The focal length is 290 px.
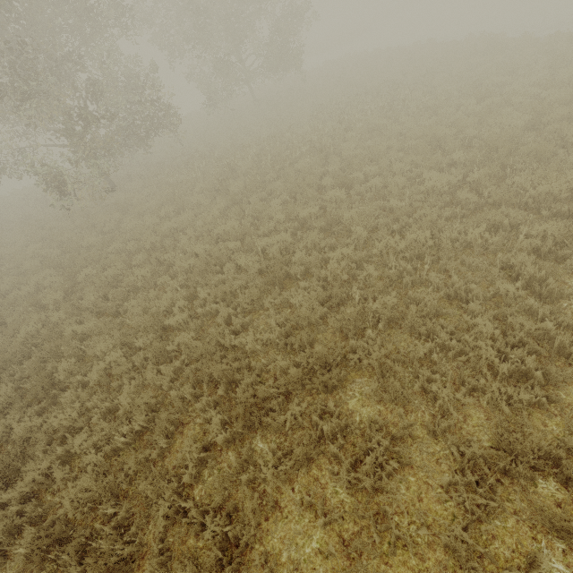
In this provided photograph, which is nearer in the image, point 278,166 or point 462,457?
point 462,457

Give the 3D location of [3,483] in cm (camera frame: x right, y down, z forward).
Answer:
(-510, 355, 515)

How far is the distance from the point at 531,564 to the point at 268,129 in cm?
1929

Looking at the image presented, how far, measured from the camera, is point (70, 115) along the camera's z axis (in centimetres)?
1298

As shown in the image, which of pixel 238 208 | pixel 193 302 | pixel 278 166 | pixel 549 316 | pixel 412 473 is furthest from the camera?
pixel 278 166

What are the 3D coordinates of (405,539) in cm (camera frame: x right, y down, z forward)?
(133, 284, 321)

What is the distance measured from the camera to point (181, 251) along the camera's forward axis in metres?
9.52

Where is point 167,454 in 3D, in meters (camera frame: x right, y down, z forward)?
(-1.96, 2.78, 4.74)

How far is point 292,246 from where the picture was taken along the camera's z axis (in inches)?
301

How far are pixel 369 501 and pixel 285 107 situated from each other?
22260 millimetres

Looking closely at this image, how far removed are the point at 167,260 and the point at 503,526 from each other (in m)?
9.81

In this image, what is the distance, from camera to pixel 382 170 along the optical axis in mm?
9438

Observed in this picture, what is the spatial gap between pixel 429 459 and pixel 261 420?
7.69 feet

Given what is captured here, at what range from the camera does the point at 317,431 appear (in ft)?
13.6

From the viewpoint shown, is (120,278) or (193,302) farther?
(120,278)

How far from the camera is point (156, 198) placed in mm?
13953

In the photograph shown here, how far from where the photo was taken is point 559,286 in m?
4.66

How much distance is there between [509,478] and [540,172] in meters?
6.52

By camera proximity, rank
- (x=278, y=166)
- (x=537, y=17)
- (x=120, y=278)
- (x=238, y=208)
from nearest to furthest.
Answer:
(x=120, y=278), (x=238, y=208), (x=278, y=166), (x=537, y=17)

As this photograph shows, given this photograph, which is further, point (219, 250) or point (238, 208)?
point (238, 208)

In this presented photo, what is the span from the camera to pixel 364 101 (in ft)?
47.5

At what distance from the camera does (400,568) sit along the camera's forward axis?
3.13 meters

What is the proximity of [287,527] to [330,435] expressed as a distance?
1217 mm
